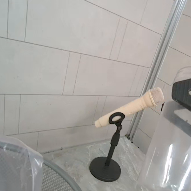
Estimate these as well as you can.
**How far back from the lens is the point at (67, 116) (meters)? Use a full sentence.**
Along the camera's viewing axis, the point at (67, 116) is 0.716 m out.

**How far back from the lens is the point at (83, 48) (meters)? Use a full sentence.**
Along the camera's viewing axis, the point at (83, 48) is 0.646 m out.

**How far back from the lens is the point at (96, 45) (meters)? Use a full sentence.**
Along the camera's viewing axis, the point at (96, 45) is 0.668 m out.

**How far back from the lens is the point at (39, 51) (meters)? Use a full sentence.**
Along the camera's viewing axis, the point at (39, 51) is 0.585 m out.

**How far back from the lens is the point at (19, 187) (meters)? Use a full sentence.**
Along the camera's viewing axis, the point at (19, 187) is 0.264 m out.

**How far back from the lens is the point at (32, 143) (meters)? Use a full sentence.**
Along the camera's viewing axis, the point at (32, 143) is 0.685 m out.

